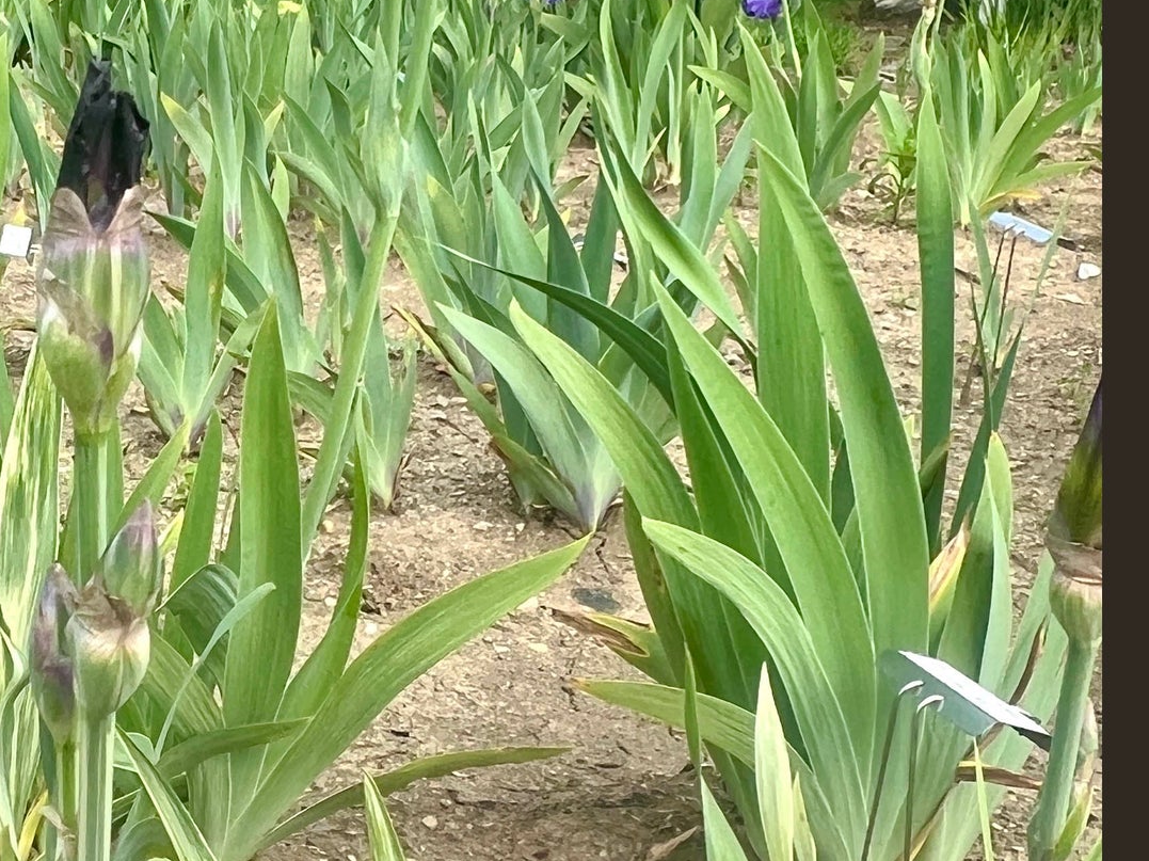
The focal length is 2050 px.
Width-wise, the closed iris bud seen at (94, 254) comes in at 5 cm.
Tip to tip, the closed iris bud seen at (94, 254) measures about 17 cm.
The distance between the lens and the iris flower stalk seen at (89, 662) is 94 cm.
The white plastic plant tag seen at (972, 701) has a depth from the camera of 97 cm.
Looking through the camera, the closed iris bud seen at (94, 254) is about 95 cm away.
